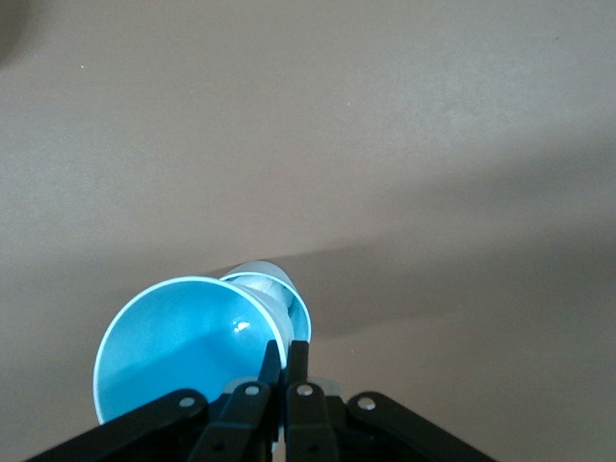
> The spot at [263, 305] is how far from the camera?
About 14.5 cm
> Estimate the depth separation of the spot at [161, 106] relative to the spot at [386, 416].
About 17.9 cm
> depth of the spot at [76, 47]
About 27.6 cm
